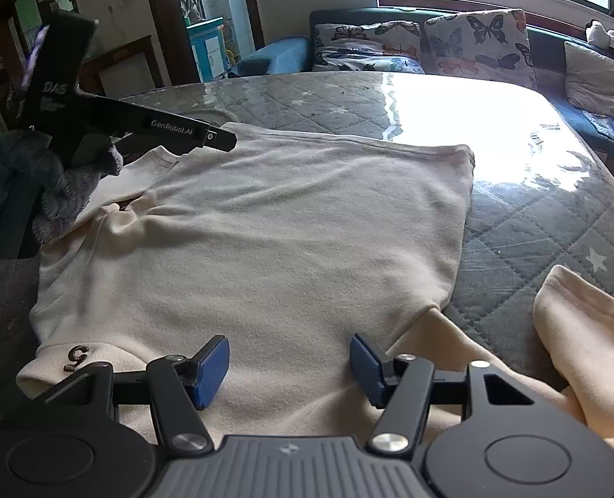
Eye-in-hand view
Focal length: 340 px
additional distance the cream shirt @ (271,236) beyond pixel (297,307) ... 4.8 centimetres
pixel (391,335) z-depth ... 17.0 centimetres
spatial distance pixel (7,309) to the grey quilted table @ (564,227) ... 49.1 centimetres
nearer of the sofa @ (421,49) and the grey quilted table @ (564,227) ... the grey quilted table
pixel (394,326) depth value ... 17.3 centimetres
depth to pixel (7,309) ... 22.1 centimetres
